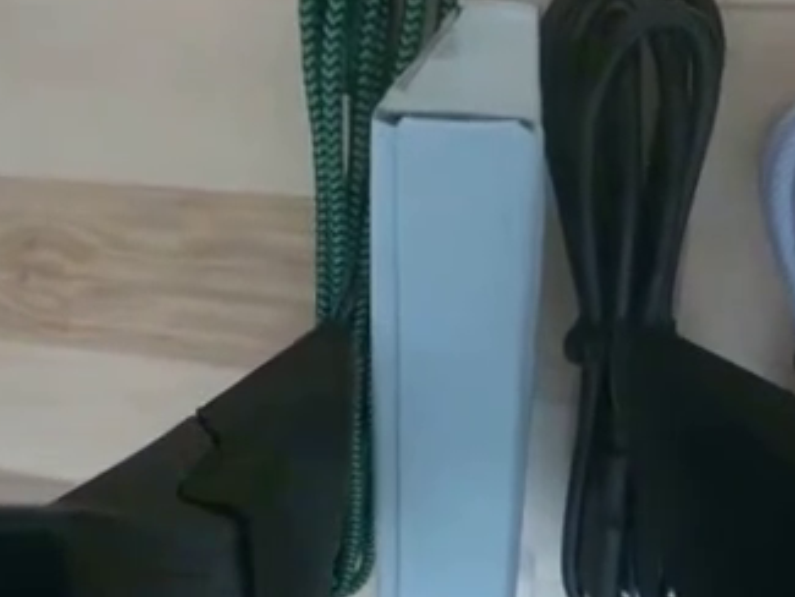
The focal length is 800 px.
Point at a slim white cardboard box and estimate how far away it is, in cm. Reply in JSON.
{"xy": [429, 209], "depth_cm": 8.1}
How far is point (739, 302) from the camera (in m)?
0.162
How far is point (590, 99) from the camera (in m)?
0.135
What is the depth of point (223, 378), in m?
0.197
